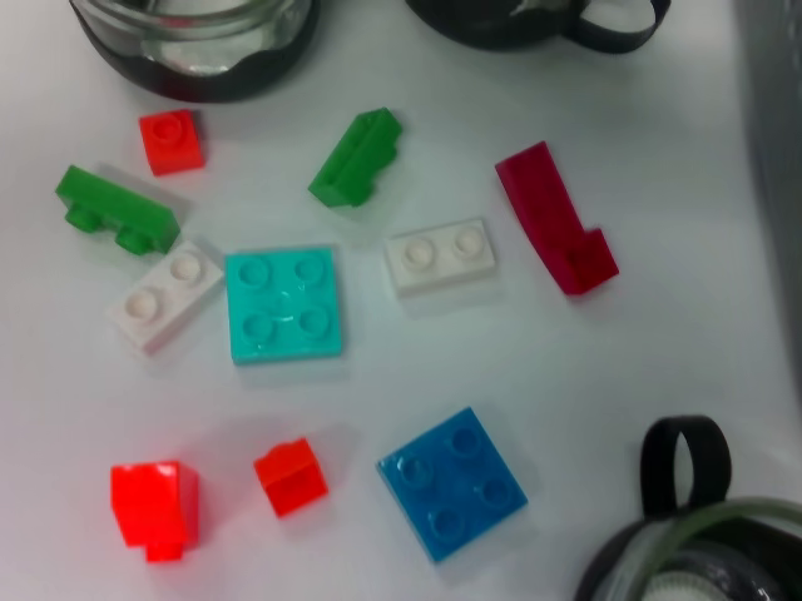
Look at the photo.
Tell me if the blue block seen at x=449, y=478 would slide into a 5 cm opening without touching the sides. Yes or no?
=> yes
